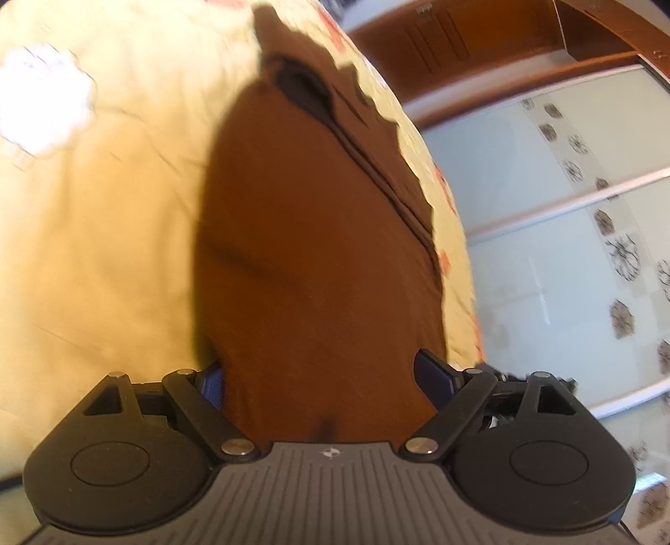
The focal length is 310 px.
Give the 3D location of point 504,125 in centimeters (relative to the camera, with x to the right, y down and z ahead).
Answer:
(88.4, -78.0, 127.4)

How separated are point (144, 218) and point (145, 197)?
0.034 feet

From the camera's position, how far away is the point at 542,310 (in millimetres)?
901

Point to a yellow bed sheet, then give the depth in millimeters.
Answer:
(104, 251), 102 millimeters

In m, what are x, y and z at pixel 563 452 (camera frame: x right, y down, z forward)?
(0.051, 0.038, 0.046)

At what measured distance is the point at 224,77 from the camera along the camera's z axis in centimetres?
18.9

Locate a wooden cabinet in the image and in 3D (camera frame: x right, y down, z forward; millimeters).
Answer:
(461, 37), at (1083, -1993, 1848)

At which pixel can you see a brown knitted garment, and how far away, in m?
(318, 234), 0.234 m

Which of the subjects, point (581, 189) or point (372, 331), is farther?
point (581, 189)

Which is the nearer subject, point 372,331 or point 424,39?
point 372,331

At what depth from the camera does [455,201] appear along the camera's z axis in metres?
1.306

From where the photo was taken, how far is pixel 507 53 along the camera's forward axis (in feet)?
6.185

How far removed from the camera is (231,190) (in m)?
0.172

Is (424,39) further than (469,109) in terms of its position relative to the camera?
Yes

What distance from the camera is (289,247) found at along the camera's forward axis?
0.203 m

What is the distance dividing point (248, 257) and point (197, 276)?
0.121ft

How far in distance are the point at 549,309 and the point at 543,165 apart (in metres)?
0.658

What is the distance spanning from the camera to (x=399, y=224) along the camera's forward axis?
0.407 meters

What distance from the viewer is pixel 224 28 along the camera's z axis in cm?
20.0

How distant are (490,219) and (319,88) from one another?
1.122m
